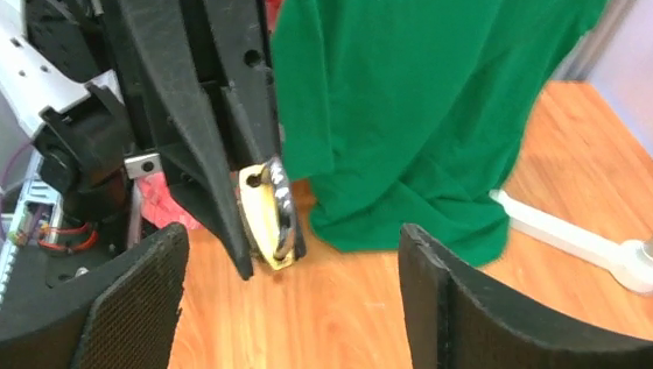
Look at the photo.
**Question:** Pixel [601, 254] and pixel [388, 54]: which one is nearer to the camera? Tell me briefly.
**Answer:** Pixel [388, 54] is the nearer one.

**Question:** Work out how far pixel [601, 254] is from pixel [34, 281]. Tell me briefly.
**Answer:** Best guess: 0.614 m.

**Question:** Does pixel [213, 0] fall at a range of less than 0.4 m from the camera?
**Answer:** Yep

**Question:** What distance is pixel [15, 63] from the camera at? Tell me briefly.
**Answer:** Close to 0.404 m.

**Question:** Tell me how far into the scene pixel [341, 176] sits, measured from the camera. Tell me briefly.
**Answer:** The depth is 0.542 m.

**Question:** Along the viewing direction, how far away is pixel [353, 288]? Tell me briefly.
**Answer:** Approximately 0.532 m.

